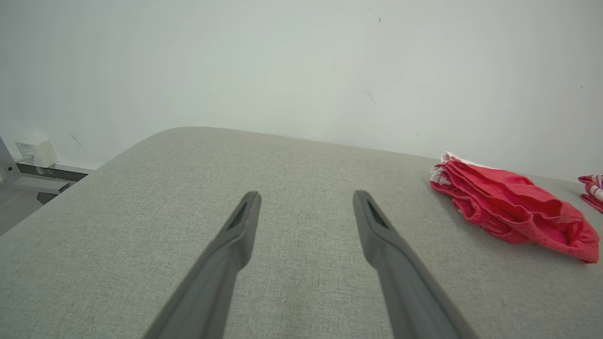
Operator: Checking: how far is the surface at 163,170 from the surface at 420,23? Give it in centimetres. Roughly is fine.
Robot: 62 cm
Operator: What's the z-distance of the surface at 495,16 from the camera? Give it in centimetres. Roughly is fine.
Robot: 51 cm
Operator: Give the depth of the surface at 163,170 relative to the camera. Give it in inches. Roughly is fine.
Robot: 13 in
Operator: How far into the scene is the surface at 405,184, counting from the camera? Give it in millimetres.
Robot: 345 mm
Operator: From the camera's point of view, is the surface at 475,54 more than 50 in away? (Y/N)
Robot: N
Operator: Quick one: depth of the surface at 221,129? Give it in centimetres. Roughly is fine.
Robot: 48 cm
